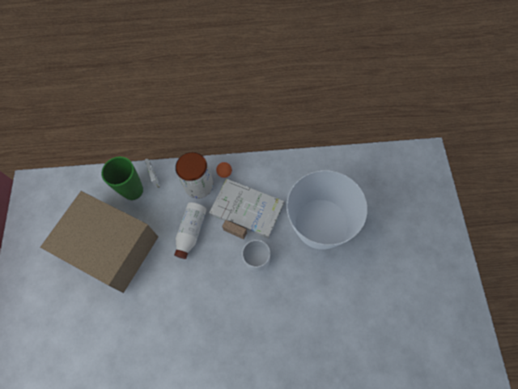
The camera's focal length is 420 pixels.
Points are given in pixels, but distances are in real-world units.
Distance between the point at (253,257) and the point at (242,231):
2.6 in
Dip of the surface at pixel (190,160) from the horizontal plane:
0°
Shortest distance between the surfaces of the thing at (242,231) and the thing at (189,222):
2.0 in
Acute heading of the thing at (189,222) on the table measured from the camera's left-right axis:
75°
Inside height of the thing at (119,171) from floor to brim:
4.3 in
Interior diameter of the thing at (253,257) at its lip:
2.3 in
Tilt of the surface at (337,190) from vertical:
12°
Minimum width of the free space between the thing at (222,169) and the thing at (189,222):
3.6 in
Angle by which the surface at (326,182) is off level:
79°
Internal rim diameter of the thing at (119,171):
2.7 in
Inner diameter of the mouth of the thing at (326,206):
6.6 in
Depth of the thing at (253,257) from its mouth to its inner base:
1.6 in
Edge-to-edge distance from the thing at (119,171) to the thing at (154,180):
0.9 in
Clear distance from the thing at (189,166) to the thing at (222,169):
0.6 in
